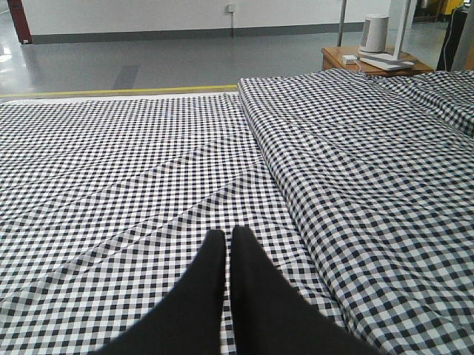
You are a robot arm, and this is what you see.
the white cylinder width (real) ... 0.12 m
